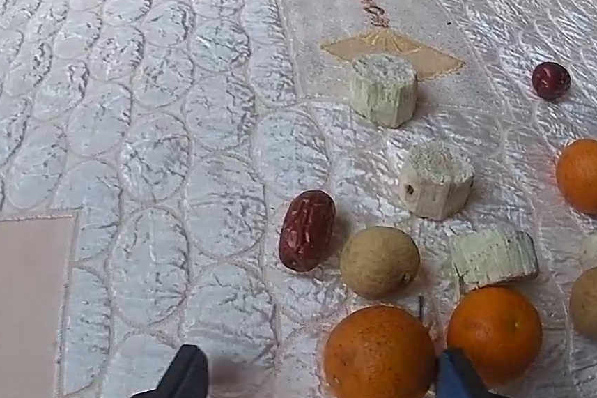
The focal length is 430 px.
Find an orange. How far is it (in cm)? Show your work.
Location: (377, 362)
Edge pixels: (333, 392), (426, 329)
Apparent size = √((426 - 333)² + (392 - 329)²) = 112 px
Real size ≈ 3.1 cm
Depth = focal length × real size / apparent size = 430 × 3.1 / 112 = 11.9 cm
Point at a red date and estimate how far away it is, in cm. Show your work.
Location: (308, 226)
Edge pixels: (299, 272), (312, 190)
Apparent size = √((312 - 299)² + (272 - 190)²) = 83 px
Real size ≈ 2.7 cm
Depth = focal length × real size / apparent size = 430 × 2.7 / 83 = 14.0 cm
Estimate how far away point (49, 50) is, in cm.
18.5
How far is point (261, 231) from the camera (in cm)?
15.3
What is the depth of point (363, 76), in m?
0.167
